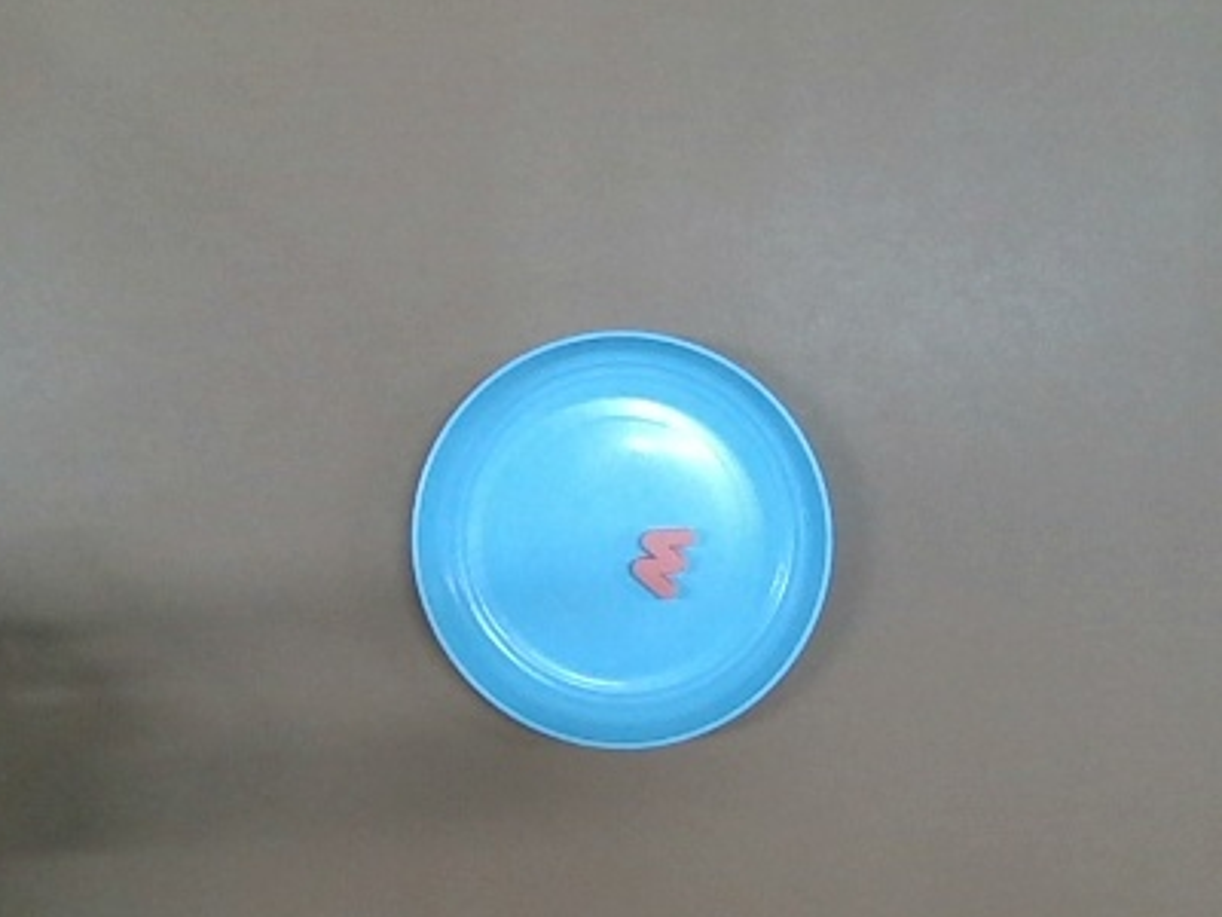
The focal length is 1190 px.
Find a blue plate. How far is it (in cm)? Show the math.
Pixel: (624, 508)
Edge pixels: (413, 541), (832, 541)
Size in the image = 832 - 413 = 419 px
Actual size: about 19.8 cm
Distance = focal length * actual size / size in the image = 1190 * 19.8 / 419 = 56.2 cm
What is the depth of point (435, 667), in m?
0.589
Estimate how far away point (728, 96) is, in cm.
55.8
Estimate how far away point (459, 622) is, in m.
0.568
